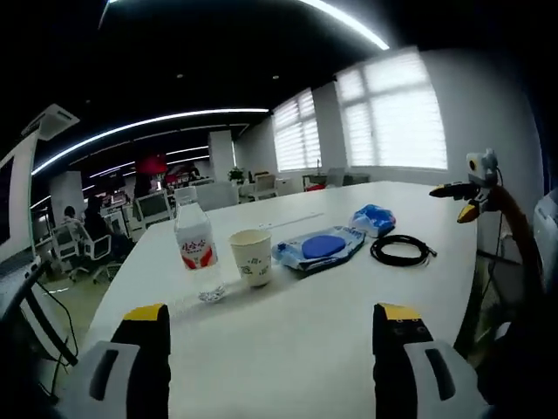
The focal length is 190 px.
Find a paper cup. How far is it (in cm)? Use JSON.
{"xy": [252, 256], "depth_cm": 27.5}
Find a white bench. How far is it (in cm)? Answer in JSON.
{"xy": [288, 349], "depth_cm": 17.1}
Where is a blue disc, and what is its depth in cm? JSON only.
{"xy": [317, 247], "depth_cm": 38.6}
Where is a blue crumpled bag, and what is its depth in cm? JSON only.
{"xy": [373, 218], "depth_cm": 46.9}
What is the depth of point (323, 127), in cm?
314.8
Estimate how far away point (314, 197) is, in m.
1.108
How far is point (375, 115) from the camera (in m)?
2.129
